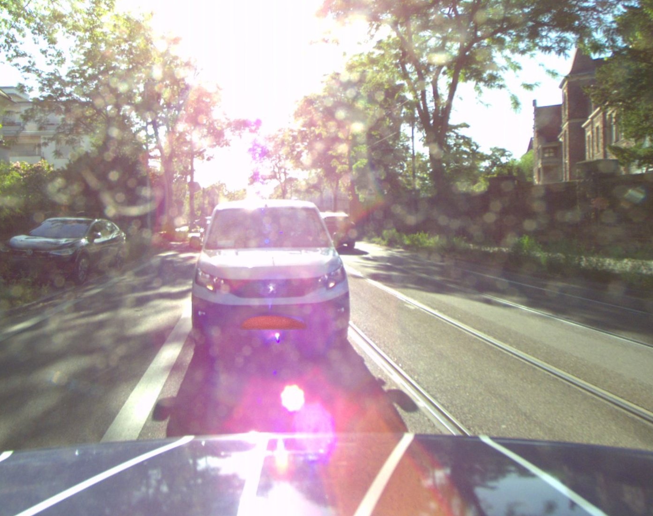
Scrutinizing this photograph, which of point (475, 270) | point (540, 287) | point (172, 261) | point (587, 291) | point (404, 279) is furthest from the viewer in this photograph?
point (172, 261)

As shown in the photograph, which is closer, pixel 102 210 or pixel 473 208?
pixel 473 208

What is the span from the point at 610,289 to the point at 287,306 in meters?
7.50

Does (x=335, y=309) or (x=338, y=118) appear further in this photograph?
(x=338, y=118)

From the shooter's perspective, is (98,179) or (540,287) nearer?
(540,287)

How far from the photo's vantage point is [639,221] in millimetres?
12592

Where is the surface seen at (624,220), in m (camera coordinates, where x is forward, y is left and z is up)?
(13.05, -7.96, 1.12)

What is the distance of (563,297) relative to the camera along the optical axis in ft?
30.5

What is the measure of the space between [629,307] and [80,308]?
32.4 ft

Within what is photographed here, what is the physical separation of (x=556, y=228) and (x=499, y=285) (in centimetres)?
631

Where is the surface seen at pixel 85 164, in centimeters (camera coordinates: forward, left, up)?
(2522, 1566, 597)

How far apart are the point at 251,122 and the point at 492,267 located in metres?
28.1

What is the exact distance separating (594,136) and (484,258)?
45345 millimetres

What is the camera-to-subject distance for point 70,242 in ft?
32.0

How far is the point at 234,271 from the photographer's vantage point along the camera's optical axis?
4626 millimetres

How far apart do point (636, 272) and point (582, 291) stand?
3.11 feet

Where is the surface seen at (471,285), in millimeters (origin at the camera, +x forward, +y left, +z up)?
(10461, -3171, -583)

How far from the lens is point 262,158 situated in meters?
72.5

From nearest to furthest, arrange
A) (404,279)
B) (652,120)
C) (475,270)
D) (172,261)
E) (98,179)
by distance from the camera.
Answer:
(404,279) < (475,270) < (172,261) < (652,120) < (98,179)

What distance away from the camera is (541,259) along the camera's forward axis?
10.9 metres

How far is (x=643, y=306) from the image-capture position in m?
8.22

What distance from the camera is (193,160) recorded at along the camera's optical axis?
3865cm

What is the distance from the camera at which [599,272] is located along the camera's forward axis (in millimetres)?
9355
